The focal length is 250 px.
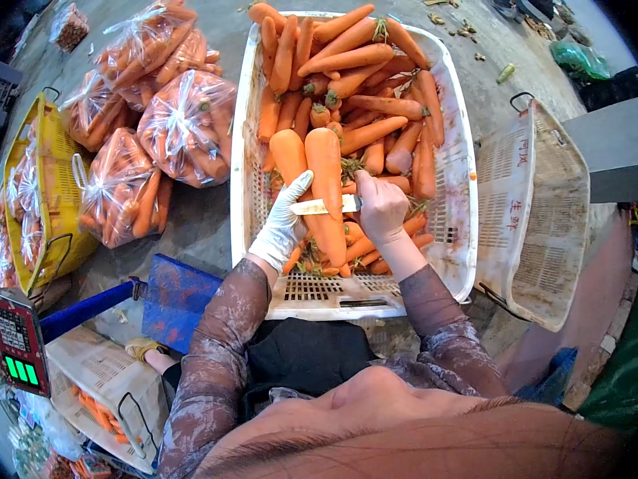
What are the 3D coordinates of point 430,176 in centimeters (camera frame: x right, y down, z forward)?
(27.7, -15.7, 54.9)

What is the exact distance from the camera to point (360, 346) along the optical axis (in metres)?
0.39

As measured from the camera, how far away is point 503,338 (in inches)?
32.16

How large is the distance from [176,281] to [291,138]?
0.55m

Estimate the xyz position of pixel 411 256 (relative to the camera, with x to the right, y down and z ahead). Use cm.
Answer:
(15.1, 2.7, 37.8)

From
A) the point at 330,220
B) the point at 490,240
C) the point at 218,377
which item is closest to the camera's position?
the point at 218,377

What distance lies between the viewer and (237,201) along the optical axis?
38.6 cm

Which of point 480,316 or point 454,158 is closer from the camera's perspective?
point 454,158

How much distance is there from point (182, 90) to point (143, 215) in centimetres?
34.0

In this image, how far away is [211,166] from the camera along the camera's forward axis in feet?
1.81

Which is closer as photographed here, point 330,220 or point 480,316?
point 330,220

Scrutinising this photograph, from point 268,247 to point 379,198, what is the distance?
0.18 meters

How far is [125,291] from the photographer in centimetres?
56.6

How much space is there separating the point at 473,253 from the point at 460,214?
0.09 metres

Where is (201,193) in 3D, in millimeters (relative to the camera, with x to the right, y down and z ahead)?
(-373, -148, 710)

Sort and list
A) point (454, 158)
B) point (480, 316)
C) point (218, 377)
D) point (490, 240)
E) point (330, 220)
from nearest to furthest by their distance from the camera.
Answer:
point (218, 377) < point (330, 220) < point (454, 158) < point (490, 240) < point (480, 316)

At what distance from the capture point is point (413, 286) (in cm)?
37.5

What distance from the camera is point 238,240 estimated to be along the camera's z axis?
15.32 inches

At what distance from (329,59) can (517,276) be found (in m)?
1.02

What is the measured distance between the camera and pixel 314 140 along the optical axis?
0.34m

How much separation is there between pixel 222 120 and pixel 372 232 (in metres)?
0.45

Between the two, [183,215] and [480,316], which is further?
[480,316]

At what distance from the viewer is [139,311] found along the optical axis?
0.72 meters
